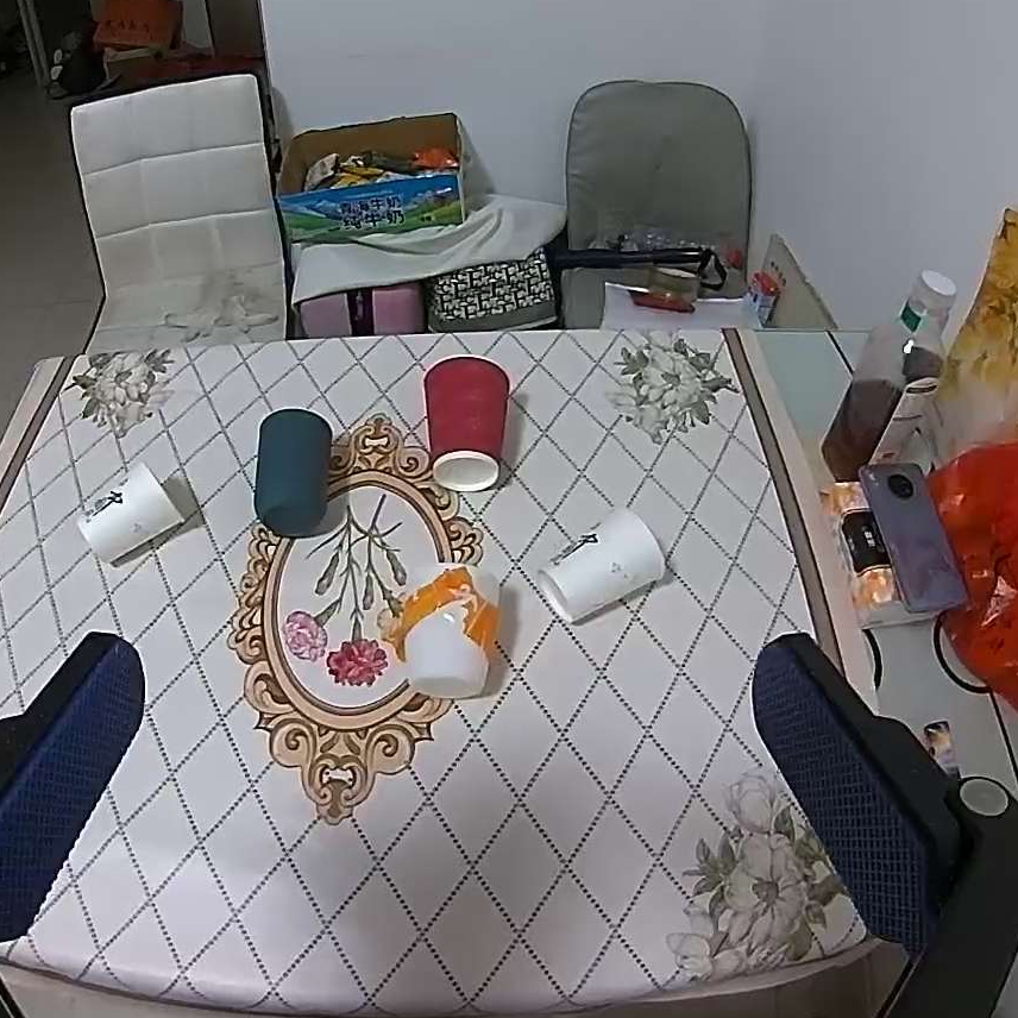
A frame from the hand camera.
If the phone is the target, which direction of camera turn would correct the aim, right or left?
right
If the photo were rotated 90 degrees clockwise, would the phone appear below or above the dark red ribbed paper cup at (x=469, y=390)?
below
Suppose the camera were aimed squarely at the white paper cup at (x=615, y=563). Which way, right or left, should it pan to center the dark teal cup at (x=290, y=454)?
left
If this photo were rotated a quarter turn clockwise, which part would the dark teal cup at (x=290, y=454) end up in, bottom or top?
top
